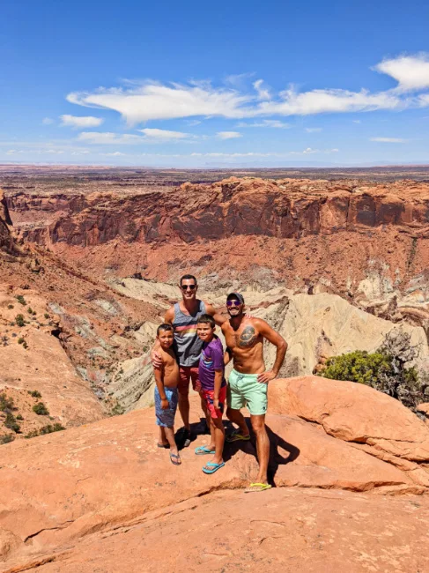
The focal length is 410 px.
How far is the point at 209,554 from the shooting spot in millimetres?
4184

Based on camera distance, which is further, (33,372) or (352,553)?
(33,372)

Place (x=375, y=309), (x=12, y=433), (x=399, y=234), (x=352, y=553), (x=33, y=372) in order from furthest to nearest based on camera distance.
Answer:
(x=399, y=234), (x=375, y=309), (x=33, y=372), (x=12, y=433), (x=352, y=553)

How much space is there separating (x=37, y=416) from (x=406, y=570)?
15.8 m

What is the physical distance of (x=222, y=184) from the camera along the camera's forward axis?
76.4m

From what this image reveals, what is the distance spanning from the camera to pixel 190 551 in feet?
14.1

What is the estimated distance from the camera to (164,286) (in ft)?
224

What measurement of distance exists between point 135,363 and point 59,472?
2605 cm

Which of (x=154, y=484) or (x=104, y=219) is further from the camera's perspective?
(x=104, y=219)

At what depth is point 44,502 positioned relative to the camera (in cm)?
564

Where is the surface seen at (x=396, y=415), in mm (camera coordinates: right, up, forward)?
(3710, -2626, 8320)

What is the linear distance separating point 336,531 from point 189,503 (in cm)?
222

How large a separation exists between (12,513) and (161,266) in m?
69.2

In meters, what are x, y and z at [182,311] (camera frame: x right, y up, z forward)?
(-0.51, -0.40, 6.59)

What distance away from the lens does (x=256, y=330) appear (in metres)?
6.27

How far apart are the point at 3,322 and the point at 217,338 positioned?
22.9m

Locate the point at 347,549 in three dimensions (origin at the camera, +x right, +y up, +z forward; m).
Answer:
(1.31, -2.59, 4.04)

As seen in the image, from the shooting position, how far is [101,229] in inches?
3091

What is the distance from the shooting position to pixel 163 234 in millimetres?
78125

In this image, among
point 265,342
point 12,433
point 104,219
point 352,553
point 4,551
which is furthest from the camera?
point 104,219

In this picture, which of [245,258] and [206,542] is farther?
[245,258]

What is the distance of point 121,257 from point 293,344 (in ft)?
177

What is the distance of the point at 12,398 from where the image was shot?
17.0 m
